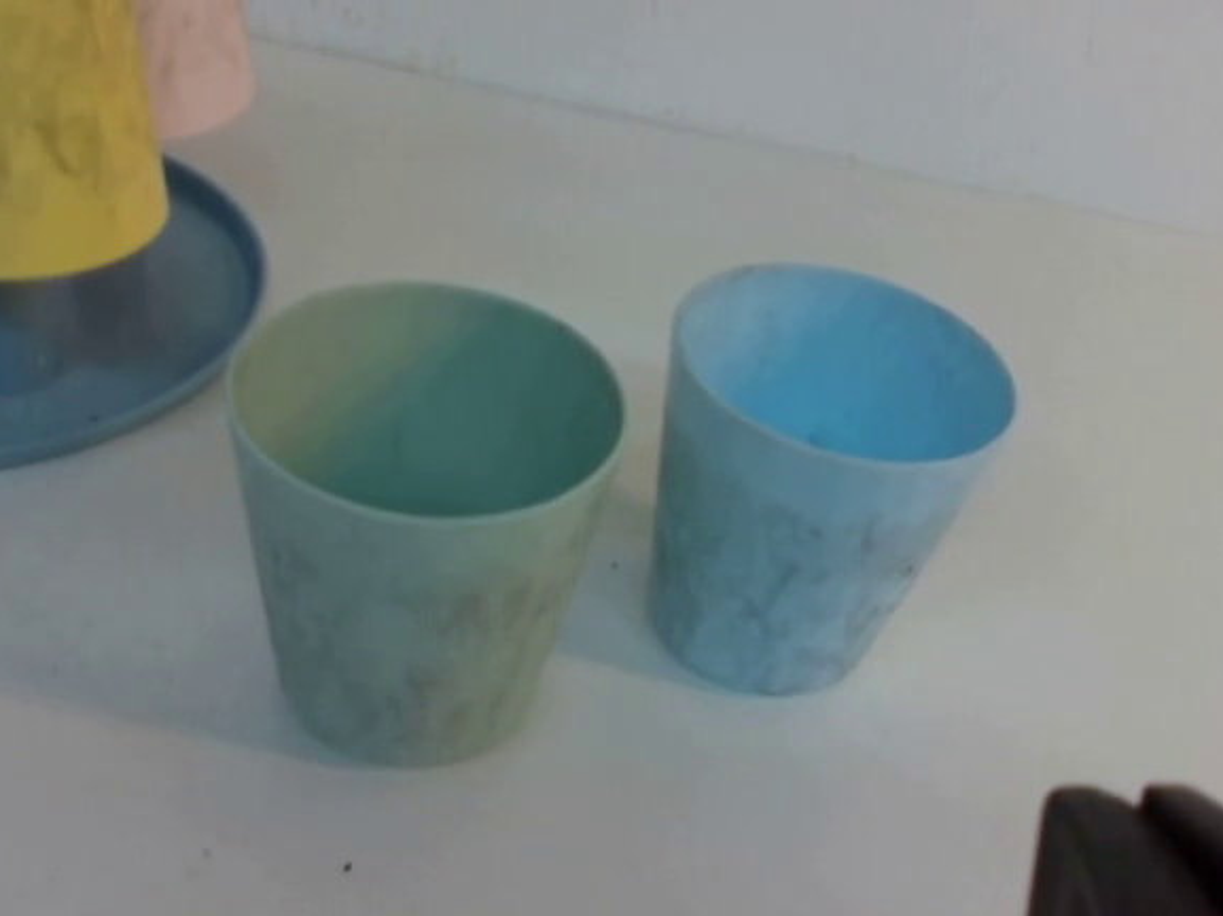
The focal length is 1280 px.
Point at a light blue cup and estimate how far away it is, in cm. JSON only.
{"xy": [825, 488], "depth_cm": 27.4}
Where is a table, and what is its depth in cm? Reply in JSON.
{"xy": [795, 851], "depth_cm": 29.6}
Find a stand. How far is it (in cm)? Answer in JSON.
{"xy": [102, 350], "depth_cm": 38.2}
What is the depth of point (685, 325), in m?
0.295
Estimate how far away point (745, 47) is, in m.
0.561
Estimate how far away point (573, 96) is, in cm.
58.0
